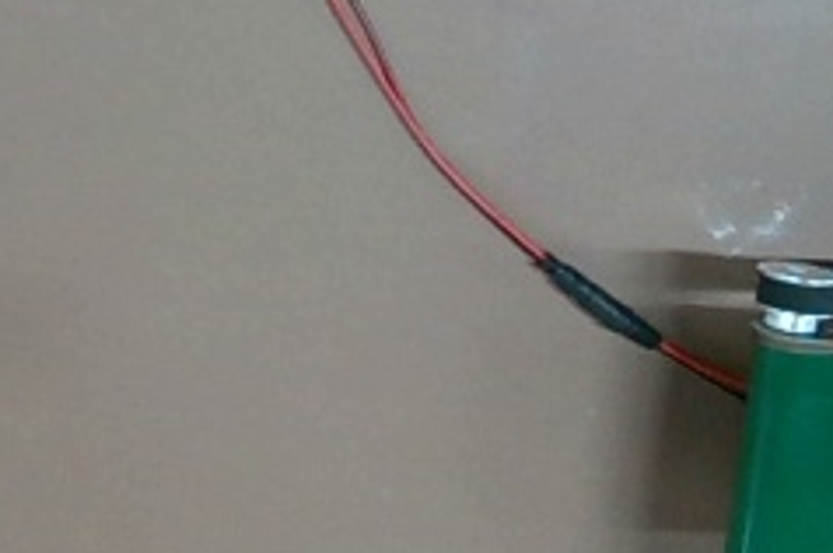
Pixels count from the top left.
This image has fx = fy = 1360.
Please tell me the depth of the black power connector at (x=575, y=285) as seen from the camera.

about 53.7 cm

